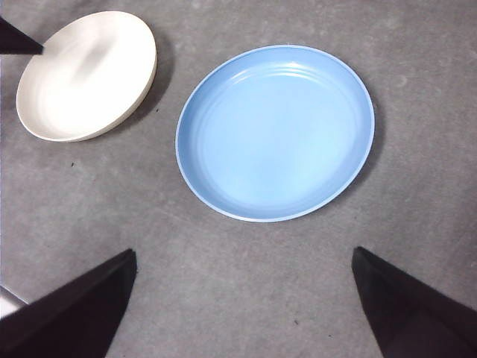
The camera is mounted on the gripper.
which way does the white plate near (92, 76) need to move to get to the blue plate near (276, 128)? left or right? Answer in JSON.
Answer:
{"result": "right"}
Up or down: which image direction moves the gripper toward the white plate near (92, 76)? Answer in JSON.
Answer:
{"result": "up"}
